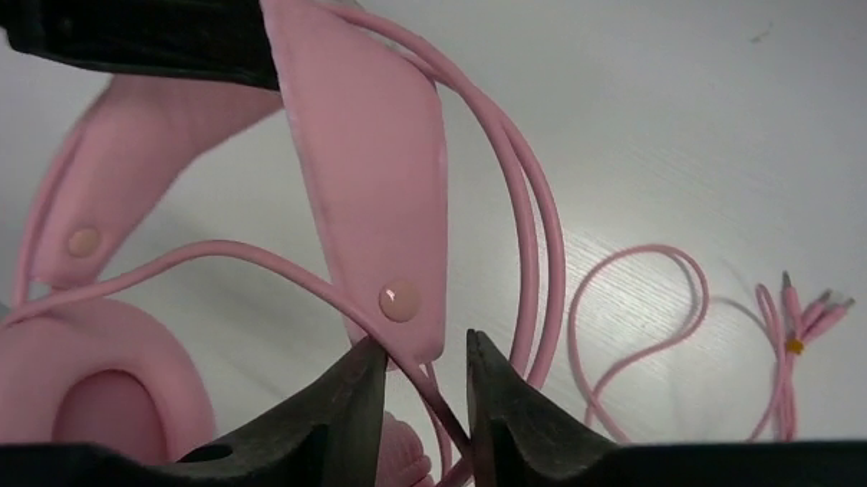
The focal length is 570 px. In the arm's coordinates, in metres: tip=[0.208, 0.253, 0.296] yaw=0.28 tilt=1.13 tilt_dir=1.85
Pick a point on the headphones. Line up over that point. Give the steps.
Headphones: at (83, 367)
Going straight down, the gripper lands at: (425, 349)
Offset right in the picture ≈ -0.112 m
Offset up in the picture ≈ -0.001 m
Picture right, in the arm's axes = (cos(yaw), sin(yaw)) = (cos(0.28), sin(0.28)) = (0.961, 0.276)
Picture up, in the arm's axes = (-sin(yaw), cos(yaw)) = (-0.276, 0.961)
Move = offset right * picture right + offset up * picture up = -0.112 * (0.961, 0.276) + (-0.001) * (-0.276, 0.961) = (-0.107, -0.032) m
Goal = tip + move = (0.208, 0.253) + (-0.107, -0.032) = (0.101, 0.221) m
Length of the move = sqrt((-0.107)^2 + (-0.032)^2) = 0.112 m
Lined up already (within 0.02 m)? 0.112 >= 0.02, so no
